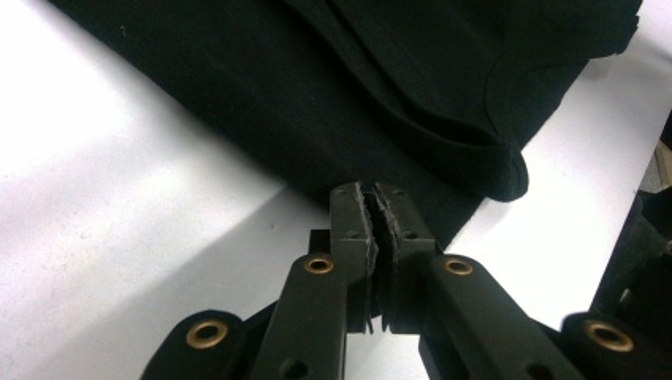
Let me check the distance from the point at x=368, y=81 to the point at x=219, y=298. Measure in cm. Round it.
about 10 centimetres
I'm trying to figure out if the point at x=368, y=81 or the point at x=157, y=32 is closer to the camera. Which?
the point at x=157, y=32
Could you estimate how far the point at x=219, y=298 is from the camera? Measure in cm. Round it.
about 11 centimetres
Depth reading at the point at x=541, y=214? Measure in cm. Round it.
about 18 centimetres
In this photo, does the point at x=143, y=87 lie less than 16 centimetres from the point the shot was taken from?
yes
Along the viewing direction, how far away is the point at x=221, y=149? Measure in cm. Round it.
about 13 centimetres
